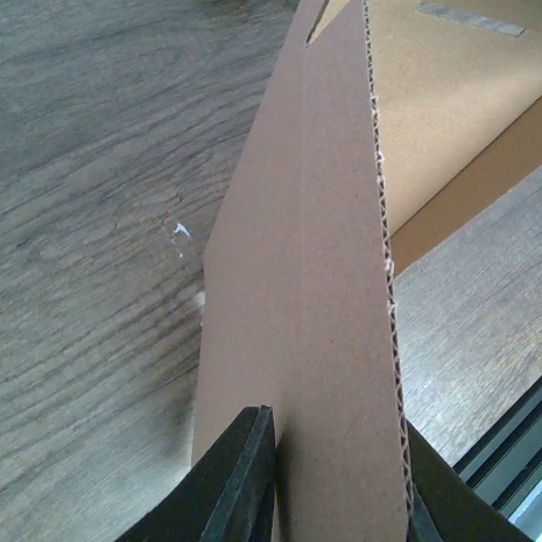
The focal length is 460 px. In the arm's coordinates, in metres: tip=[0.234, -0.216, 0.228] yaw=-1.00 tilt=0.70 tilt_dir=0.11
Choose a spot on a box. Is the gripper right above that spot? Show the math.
Box: pixel (403, 88)
Spot straight below the gripper: (201, 377)
Offset right in the image: about 0.055 m
Offset up in the image: about 0.118 m
Image right, in the arm's axes = (cos(yaw), sin(yaw)) = (cos(-1.00), sin(-1.00)) = (0.540, -0.841)
Image up, in the arm's axes = (-sin(yaw), cos(yaw)) = (0.841, 0.540)
Move = offset right * image right + offset up * image up = 0.055 * (0.540, -0.841) + 0.118 * (0.841, 0.540) = (0.129, 0.017) m
Goal = tip + move = (0.234, -0.216) + (0.129, 0.017) = (0.363, -0.199) m
Distance to move = sqrt(0.129^2 + 0.017^2) = 0.130 m
Lined up (within 0.02 m)? 0.130 >= 0.02, so no
